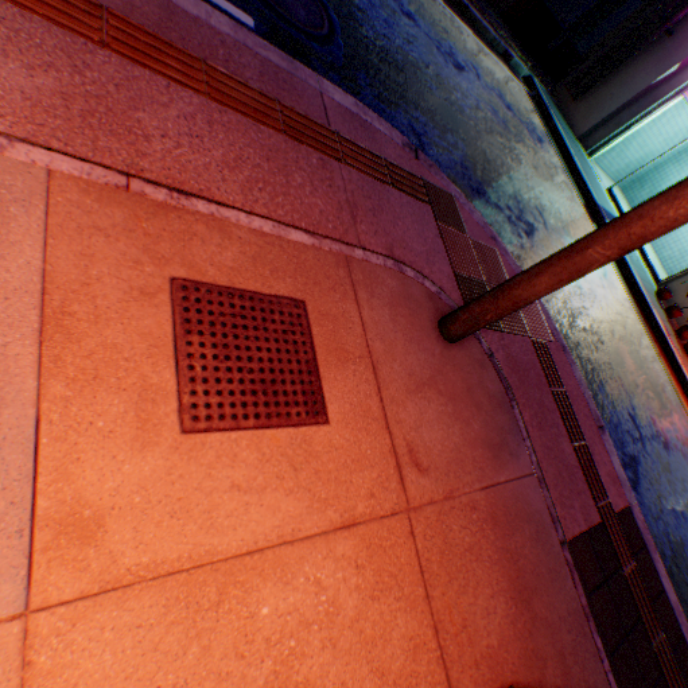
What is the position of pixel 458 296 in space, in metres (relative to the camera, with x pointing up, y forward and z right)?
(0.38, 3.37, 0.92)

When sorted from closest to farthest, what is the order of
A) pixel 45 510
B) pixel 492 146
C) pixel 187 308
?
pixel 45 510, pixel 187 308, pixel 492 146

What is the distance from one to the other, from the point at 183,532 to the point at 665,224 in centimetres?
251

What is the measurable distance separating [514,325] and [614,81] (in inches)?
451

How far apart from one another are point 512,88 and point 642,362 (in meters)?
6.93

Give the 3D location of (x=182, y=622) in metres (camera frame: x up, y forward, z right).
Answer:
(-0.85, 1.38, -0.49)

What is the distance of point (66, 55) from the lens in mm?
1961

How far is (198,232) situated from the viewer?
79.7 inches

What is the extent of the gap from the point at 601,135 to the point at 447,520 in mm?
13113

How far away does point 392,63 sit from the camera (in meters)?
5.18

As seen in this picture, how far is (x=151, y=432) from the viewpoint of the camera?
1548 mm

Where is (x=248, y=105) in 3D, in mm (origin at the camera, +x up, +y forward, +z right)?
(1452, 2633, -570)

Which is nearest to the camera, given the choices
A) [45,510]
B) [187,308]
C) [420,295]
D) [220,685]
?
[45,510]

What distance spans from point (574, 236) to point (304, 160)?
6716mm

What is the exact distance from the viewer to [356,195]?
3.01 meters

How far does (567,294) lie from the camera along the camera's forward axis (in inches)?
235

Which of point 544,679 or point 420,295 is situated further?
point 420,295

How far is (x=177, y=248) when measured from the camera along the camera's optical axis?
6.29 ft

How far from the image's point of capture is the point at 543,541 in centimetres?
275

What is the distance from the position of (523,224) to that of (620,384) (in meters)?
2.64

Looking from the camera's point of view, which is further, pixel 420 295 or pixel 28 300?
pixel 420 295

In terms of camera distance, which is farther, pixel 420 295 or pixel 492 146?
pixel 492 146

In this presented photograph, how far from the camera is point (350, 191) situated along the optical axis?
2.99 meters
